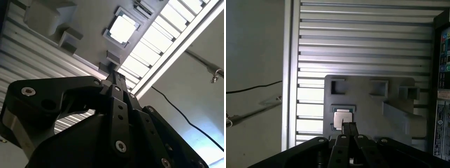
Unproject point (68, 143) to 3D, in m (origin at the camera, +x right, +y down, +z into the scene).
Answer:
(-0.019, 0.026, 0.060)

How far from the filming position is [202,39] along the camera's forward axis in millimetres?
1107

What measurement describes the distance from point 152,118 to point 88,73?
0.267m

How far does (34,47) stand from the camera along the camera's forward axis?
313mm

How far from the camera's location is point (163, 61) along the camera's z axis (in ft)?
1.102

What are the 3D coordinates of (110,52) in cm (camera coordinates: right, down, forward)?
(-0.2, -6.9, 31.3)

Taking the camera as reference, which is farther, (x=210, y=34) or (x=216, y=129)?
(x=216, y=129)

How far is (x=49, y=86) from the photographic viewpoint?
0.264 ft

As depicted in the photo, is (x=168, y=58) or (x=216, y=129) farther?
(x=216, y=129)

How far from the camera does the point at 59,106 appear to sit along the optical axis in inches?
2.80

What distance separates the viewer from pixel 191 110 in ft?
4.984

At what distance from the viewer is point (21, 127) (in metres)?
0.066

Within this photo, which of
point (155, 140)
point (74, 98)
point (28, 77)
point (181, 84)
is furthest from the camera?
point (181, 84)

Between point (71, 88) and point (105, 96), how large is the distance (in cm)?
3.0

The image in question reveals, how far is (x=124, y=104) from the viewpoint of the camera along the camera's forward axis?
0.322 ft

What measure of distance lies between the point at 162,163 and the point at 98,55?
280 mm

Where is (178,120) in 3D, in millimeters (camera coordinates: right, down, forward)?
(776, 430, 1604)

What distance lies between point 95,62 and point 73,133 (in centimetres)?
27.3

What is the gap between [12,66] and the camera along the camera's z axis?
336 millimetres

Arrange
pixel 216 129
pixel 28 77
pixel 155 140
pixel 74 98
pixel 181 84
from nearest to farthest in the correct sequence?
1. pixel 155 140
2. pixel 74 98
3. pixel 28 77
4. pixel 181 84
5. pixel 216 129

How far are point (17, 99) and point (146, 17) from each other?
270mm

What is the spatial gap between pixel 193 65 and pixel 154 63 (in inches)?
43.01

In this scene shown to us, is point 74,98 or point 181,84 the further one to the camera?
point 181,84
